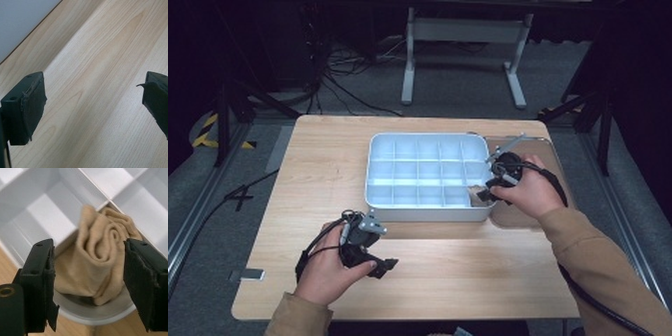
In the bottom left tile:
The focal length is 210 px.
<question>Tell me the distance between the camera and the rolled beige cloth at <99, 255>.
(A) 5.2in (B) 3.2in (C) 8.6in</question>
<answer>A</answer>
<question>Tell me the distance between the camera and the surface at <102, 249>.
(A) 1.6in (B) 5.3in (C) 2.9in (D) 9.6in</question>
<answer>B</answer>
<question>Tell me the distance between the camera and the surface at <144, 222>.
(A) 8.4in (B) 2.3in (C) 1.2in (D) 4.4in</question>
<answer>A</answer>
<question>Tell me the distance between the camera and the surface at <4, 221>.
(A) 4.1in (B) 7.7in</question>
<answer>B</answer>
<question>Tell me the distance between the camera and the surface at <63, 261>.
(A) 6.3in (B) 9.5in (C) 14.4in</question>
<answer>A</answer>
<question>Tell me the distance between the camera and the surface at <43, 203>.
(A) 8.3in (B) 16.1in</question>
<answer>A</answer>
